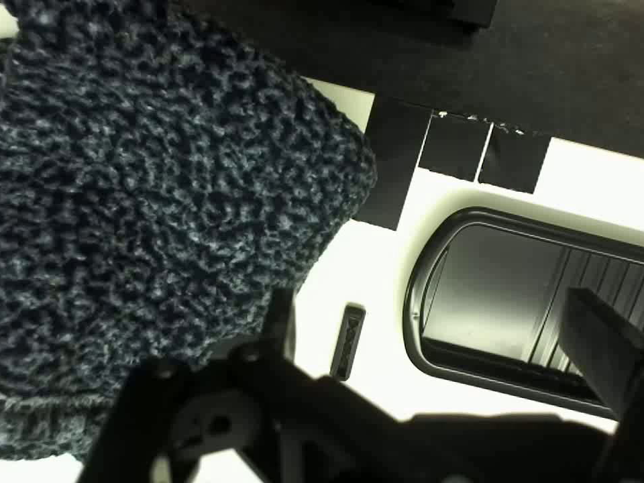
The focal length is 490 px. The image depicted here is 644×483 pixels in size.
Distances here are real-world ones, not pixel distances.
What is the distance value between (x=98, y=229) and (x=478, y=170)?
28.8 cm

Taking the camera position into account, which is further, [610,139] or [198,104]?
[610,139]

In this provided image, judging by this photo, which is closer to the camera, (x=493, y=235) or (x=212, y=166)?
(x=212, y=166)

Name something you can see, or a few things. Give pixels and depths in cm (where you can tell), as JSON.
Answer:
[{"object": "cloth", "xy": [134, 202], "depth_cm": 30.0}, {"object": "ridged black tray", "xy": [560, 302]}, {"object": "small black bar", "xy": [348, 343], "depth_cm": 43.3}]

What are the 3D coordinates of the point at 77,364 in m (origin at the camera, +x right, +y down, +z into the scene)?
(-0.145, 0.073, 0.296)

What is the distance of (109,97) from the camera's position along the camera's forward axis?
0.926 ft

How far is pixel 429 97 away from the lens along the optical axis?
3.730 feet

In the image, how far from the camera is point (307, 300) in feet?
1.411

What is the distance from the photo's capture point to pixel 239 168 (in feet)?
0.961

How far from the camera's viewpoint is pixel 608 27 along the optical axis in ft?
3.557

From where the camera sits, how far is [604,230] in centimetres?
40.7

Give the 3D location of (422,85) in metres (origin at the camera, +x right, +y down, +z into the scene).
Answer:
(0.232, -0.361, 1.133)

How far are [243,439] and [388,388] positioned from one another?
346mm

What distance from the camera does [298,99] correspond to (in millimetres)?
285

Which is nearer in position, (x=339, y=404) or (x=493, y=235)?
(x=339, y=404)

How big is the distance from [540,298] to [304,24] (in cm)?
92.3

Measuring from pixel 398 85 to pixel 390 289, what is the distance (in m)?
0.826

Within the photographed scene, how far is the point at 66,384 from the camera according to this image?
29.6 cm
